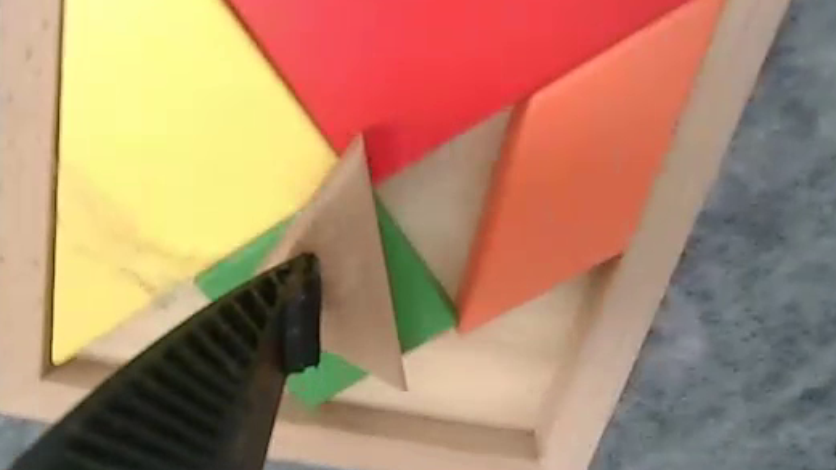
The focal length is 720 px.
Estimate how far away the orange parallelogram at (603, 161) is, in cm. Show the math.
Actual size ≈ 2.7 cm
Endpoints: (510, 126), (654, 181)
Size in the image = √((654 − 510)² + (181 − 126)²) = 154 px
Depth = focal length × actual size / size in the image = 720 × 2.7 / 154 = 12.6 cm
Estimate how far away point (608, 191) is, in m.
0.126
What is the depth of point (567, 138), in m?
0.122
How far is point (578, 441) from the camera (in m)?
0.148
